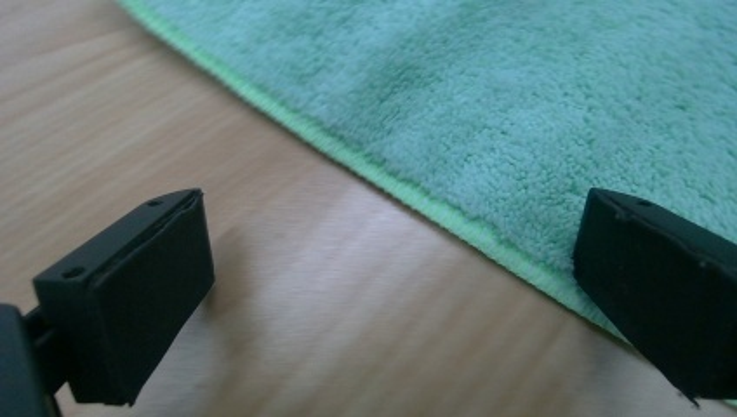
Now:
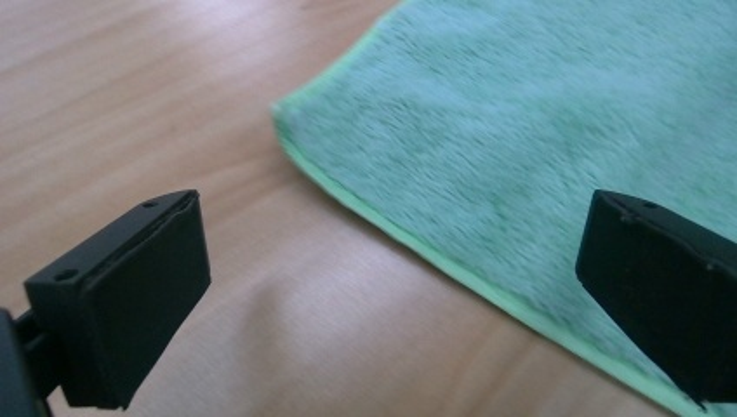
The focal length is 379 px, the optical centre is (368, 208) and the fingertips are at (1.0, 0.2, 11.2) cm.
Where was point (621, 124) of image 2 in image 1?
out of view
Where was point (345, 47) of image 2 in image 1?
out of view
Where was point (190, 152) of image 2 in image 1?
[34, 29]
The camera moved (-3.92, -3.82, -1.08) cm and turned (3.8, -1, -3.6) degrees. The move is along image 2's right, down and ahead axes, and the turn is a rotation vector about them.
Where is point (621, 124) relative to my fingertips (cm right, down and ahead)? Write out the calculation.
In image 1: out of view, so can't triangulate
Estimated depth ≈ 15.2 cm
Right of the camera ≈ 10.3 cm
Down from the camera ≈ -3.4 cm
Offset = (right, down, depth) - fingertips = (10.3, -3.4, 15.2) - (1.0, 0.2, 11.2) = (9.3, -3.6, 4.0) cm
Between the fingers? no
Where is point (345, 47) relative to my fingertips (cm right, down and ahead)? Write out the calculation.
In image 1: out of view, so can't triangulate
Estimated depth ≈ 17.0 cm
Right of the camera = (x - centre x) * depth / focal length = (345 - 368) * 17.0 / 379 = -1.0 cm
Down from the camera = (y - centre y) * depth / focal length = (47 - 208) * 17.0 / 379 = -7.2 cm
Offset = (right, down, depth) - fingertips = (-1.0, -7.2, 17.0) - (1.0, 0.2, 11.2) = (-2.0, -7.4, 5.8) cm
Between the fingers? no
